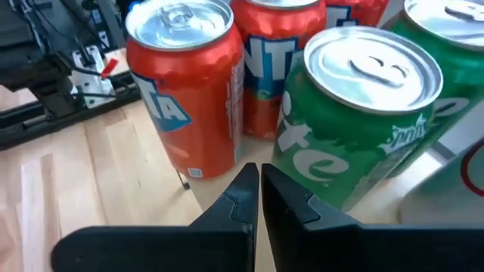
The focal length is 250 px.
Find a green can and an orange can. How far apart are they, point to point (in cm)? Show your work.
Green can: pixel (355, 113), depth ~ 9.4 cm
Orange can: pixel (185, 84), depth ~ 12.0 cm
Difference across the image ~ 7.3 cm
Depth difference = 12.0 - 9.4 = 2.6 cm
Distance = sqrt(difference across the image**2 + depth difference**2) = sqrt(7.3**2 + 2.6**2) = 7.7 cm
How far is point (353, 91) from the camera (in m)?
0.094
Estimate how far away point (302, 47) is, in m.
0.146
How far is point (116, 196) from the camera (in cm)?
34.9
